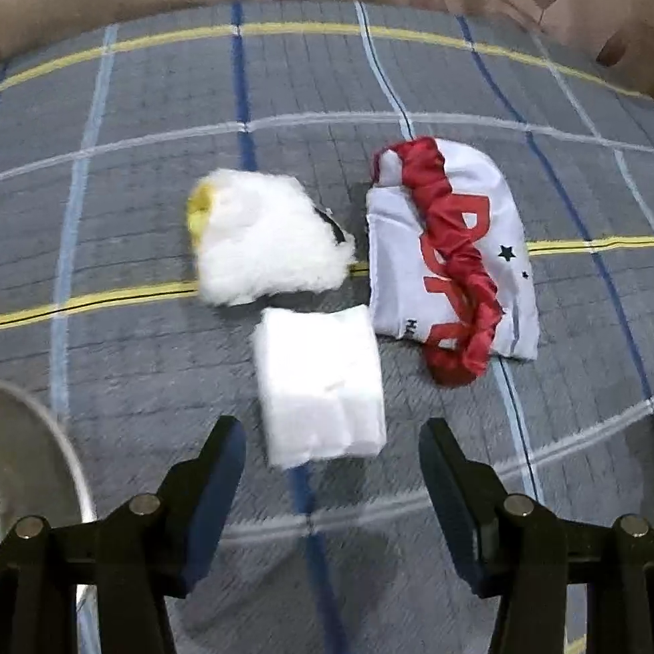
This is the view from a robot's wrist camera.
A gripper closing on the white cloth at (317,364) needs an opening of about 48 mm.
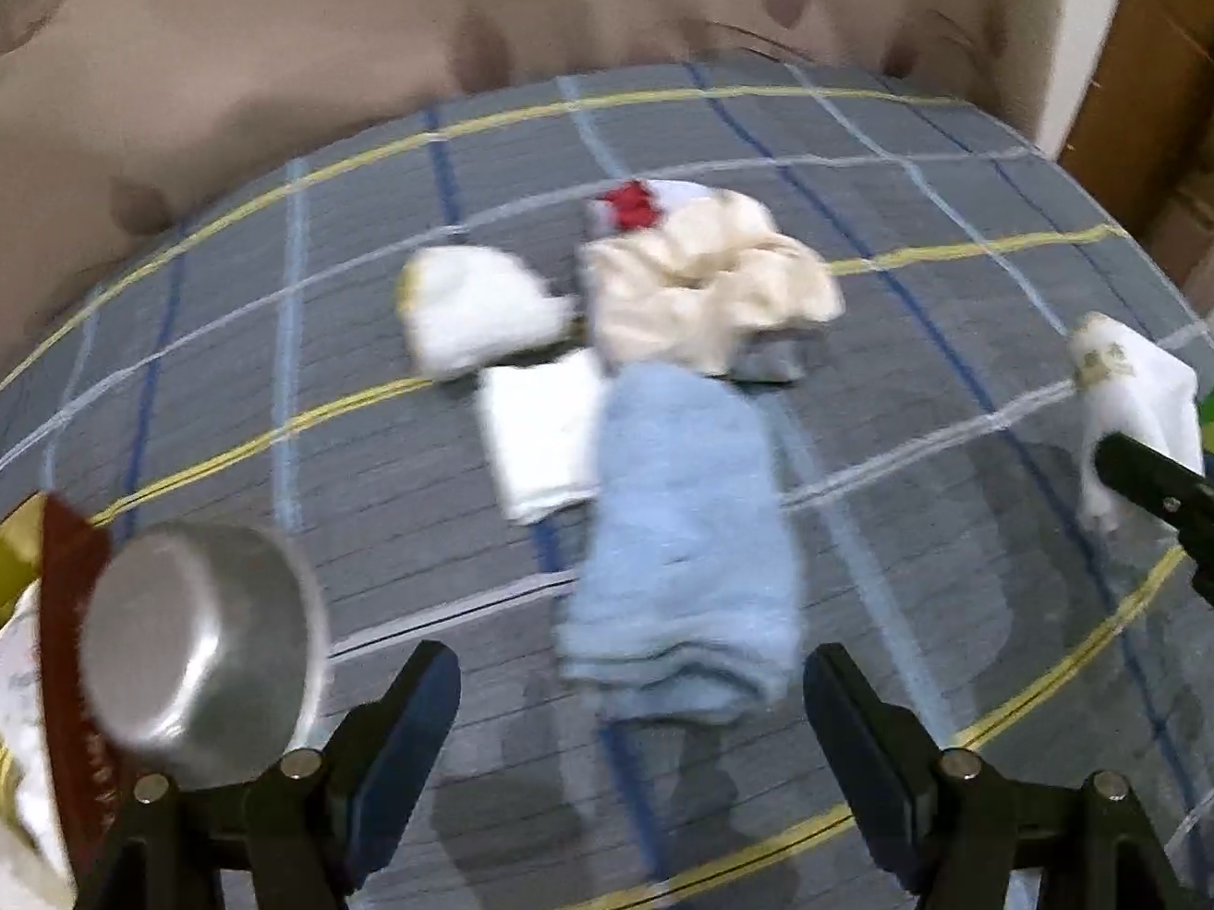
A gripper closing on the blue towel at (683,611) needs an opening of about 61 mm.
